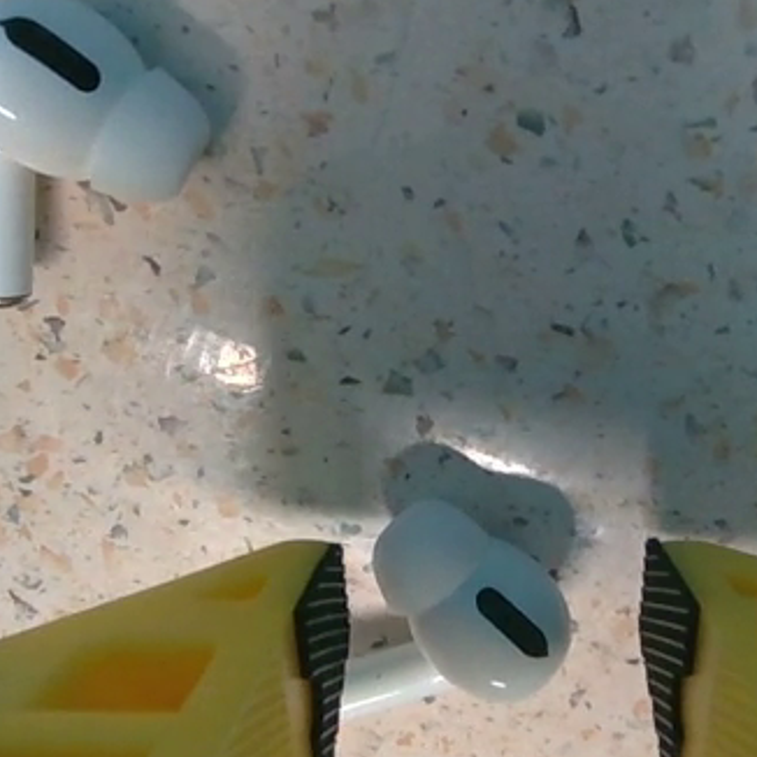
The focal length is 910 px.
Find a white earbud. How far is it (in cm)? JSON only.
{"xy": [488, 616], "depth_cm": 9.3}
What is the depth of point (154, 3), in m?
0.087
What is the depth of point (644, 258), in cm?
9.1
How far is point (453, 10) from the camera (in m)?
0.085
